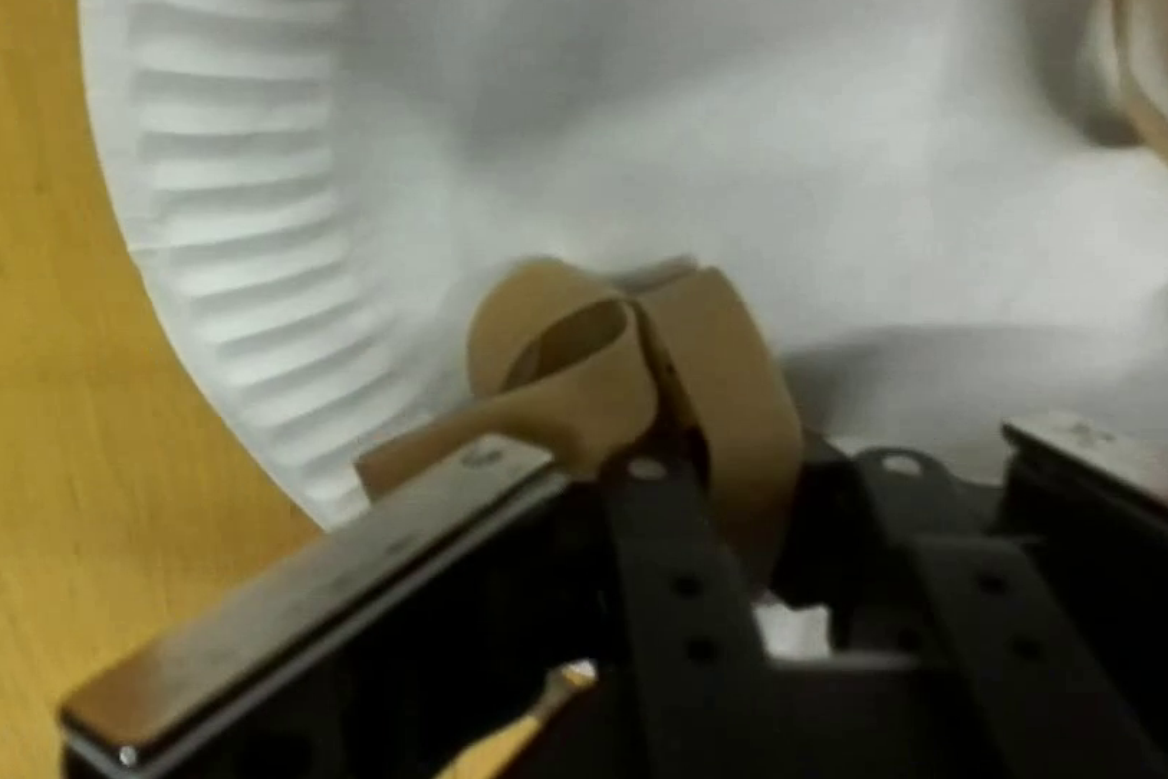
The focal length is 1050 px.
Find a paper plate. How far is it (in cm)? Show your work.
Position in the image: (493, 30)
Edges: (102, 160), (1158, 160)
Size in the image = 1158 - 102 = 1056 px
True size: about 14.6 cm
Distance from the camera = focal length * true size / size in the image = 1050 * 14.6 / 1056 = 14.5 cm
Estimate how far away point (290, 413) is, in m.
0.181
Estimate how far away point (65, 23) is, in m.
0.149
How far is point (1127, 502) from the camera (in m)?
0.116
